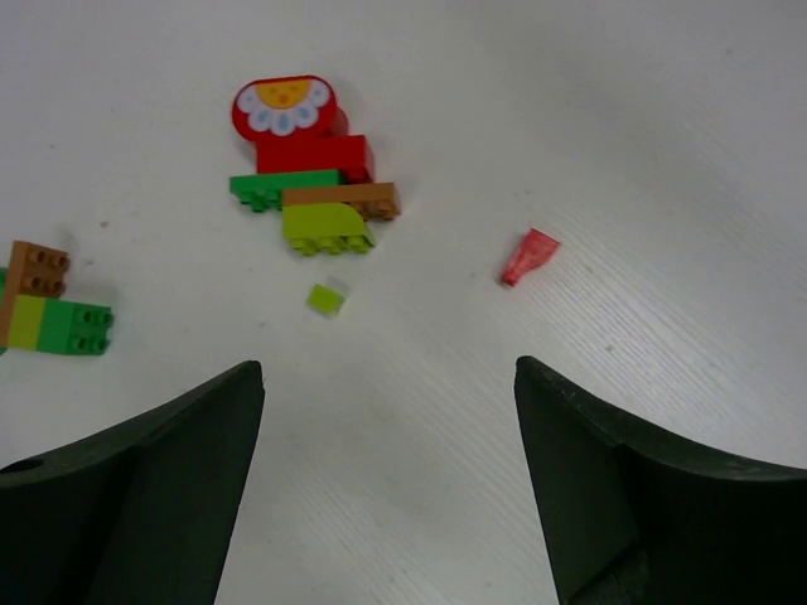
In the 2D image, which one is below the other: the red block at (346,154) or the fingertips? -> the fingertips
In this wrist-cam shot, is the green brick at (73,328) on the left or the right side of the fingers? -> left
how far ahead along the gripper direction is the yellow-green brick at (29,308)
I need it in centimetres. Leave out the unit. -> 10.6
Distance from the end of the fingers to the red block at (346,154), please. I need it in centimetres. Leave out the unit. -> 16.7
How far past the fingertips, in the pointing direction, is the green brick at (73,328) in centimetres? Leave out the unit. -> 9.6
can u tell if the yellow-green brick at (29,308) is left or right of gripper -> left
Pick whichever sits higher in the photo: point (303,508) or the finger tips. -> the finger tips
